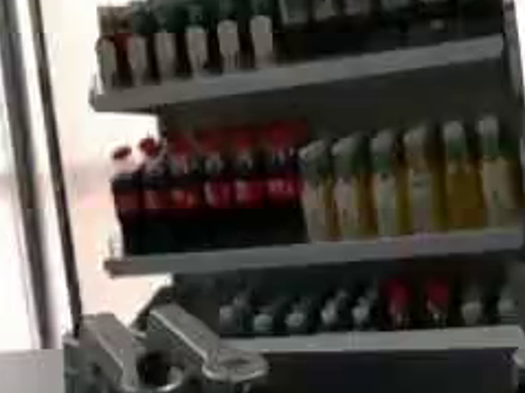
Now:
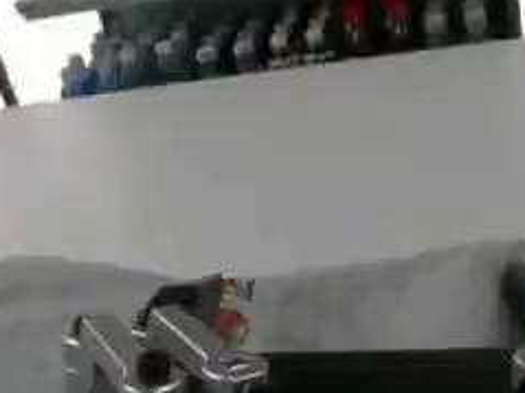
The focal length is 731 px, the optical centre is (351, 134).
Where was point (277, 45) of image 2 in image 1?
[328, 317]
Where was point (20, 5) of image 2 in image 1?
[108, 264]
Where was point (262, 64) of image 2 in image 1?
[312, 332]
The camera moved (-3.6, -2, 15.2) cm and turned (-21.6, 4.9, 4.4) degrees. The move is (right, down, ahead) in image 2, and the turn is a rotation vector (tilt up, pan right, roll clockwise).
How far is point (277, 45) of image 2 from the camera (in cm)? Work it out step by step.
Same point in image 1: (328, 317)
Lens distortion: small
With the camera's turn undone = (328, 317) rotated by (21.6, -4.9, -4.4) degrees = (269, 41)
Disparity in x = 269 - 277 = -8 px, too small to triangulate
Depth ≈ 131.9 cm
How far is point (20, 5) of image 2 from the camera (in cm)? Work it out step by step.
Same point in image 1: (108, 264)
Lens distortion: small
With the camera's turn undone = (108, 264) rotated by (21.6, -4.9, -4.4) degrees = (36, 6)
Disparity in x = 36 - 20 = 16 px
Pixels from centre = 36 - 351 = -315 px
Depth = (focal length · move right - pixels from centre · move ahead) / disparity = (731 · (-3.6) - (-315) · 15.2) / 16 = (-2631.6 - (-4788)) / 16 = 2156.4 / 16 = 134.8 cm
